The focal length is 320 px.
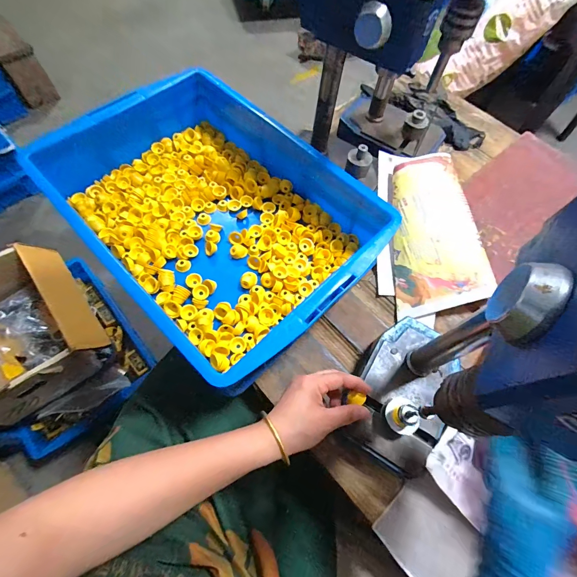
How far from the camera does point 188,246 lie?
1.780 feet

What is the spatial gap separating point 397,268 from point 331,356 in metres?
0.19

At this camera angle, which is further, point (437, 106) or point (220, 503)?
point (437, 106)

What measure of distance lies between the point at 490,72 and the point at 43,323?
1818 millimetres

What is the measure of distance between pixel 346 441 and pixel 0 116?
169.2cm

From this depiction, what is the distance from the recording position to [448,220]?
1.782 feet

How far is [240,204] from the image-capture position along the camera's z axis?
589 mm

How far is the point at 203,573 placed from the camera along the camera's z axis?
31.8cm

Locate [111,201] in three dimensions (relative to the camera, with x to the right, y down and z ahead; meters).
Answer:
(-0.313, -0.153, 0.568)

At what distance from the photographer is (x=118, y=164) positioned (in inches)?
23.60

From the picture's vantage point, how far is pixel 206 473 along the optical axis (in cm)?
30.5

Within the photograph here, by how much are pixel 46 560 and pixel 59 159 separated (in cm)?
52.7

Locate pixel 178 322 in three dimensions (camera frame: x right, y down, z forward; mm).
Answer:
(-164, 50, 482)

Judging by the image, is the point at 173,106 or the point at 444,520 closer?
the point at 444,520

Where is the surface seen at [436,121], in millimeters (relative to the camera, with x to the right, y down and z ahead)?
(322, -363, 699)

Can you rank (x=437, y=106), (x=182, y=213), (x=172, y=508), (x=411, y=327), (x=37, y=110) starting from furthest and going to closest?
1. (x=37, y=110)
2. (x=437, y=106)
3. (x=182, y=213)
4. (x=411, y=327)
5. (x=172, y=508)

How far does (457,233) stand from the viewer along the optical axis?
53.5 cm

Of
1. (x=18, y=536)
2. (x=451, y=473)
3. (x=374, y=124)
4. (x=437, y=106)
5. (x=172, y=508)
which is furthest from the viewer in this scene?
(x=437, y=106)

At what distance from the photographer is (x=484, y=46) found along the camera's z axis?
1.28 meters

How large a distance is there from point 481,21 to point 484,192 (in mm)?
1119

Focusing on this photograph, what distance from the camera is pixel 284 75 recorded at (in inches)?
78.71

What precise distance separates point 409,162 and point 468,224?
15.0 centimetres

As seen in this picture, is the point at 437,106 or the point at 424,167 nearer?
the point at 424,167
